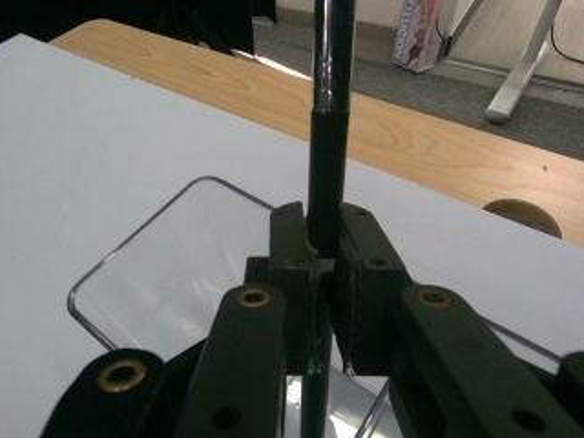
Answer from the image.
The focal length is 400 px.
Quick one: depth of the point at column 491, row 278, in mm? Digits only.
218

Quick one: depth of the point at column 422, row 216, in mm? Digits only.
247

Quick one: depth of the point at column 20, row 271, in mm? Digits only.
242

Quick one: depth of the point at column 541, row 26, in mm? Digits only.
1325

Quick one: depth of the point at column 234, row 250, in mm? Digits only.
161

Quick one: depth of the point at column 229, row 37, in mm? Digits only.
1457

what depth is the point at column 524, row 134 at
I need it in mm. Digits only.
1236

